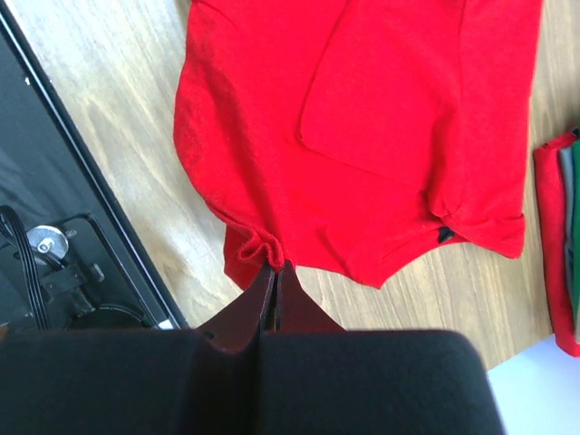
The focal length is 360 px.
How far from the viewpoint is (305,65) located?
0.914ft

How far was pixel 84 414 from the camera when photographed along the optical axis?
29 millimetres

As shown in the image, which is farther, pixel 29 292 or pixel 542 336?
pixel 542 336

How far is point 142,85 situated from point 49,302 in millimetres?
182

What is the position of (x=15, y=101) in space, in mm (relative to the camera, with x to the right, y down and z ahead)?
(-188, -80, 239)

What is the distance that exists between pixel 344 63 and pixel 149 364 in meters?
0.291

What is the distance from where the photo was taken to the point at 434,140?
0.317 metres

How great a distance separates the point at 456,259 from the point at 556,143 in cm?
15.0

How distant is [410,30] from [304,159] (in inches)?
5.32

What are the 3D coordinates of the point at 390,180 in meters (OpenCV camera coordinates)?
(0.088, -0.035, 0.321)

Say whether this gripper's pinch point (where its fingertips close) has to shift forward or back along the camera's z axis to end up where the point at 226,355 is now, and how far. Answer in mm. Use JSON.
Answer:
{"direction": "back", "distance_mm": 107}

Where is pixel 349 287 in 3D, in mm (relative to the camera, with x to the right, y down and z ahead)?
(56, 67, 349)

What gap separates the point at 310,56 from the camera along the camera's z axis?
278 mm

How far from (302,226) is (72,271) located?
0.187m

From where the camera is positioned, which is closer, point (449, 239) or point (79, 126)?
point (79, 126)

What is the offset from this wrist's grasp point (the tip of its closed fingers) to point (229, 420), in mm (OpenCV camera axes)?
(-4, 11, -95)

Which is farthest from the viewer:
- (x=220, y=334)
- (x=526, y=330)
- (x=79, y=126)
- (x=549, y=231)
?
(x=526, y=330)

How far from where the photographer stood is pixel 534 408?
16.07 inches

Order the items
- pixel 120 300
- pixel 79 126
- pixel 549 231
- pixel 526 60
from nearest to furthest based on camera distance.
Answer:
1. pixel 79 126
2. pixel 120 300
3. pixel 526 60
4. pixel 549 231

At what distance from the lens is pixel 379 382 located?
30 mm

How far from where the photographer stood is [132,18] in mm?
243

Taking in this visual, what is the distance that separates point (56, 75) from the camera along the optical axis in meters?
0.241

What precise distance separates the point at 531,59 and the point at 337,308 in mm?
293

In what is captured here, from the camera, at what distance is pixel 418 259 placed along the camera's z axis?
1.186 feet

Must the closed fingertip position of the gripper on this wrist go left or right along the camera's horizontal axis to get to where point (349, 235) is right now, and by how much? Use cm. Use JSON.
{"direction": "right", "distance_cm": 5.8}

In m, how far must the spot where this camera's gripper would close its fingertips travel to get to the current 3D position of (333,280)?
0.202

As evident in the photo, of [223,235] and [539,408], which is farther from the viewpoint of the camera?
[539,408]
